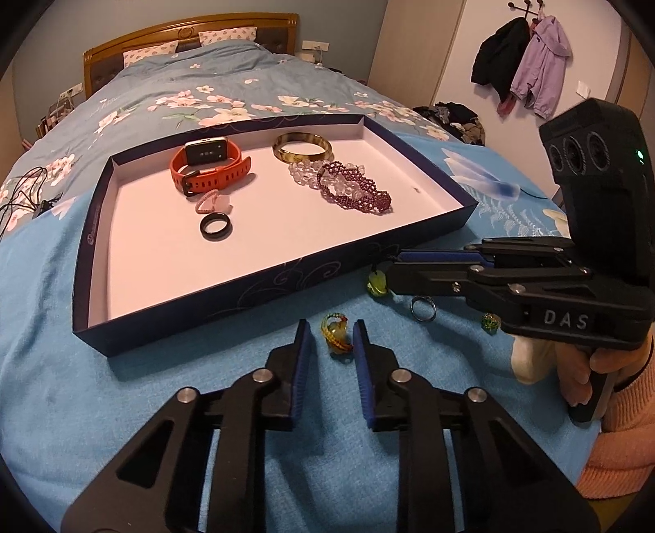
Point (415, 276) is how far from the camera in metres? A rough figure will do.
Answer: 0.12 metres
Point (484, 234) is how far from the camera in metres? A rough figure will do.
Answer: 0.22 metres
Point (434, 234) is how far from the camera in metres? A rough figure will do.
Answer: 0.19 metres
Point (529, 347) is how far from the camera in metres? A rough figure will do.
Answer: 0.14 metres
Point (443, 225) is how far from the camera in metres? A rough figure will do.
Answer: 0.18 metres
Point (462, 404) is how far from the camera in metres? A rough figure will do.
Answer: 0.06 metres
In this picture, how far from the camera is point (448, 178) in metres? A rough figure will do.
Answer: 0.21 metres
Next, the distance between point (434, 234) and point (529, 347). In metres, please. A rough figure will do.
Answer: 0.12 metres
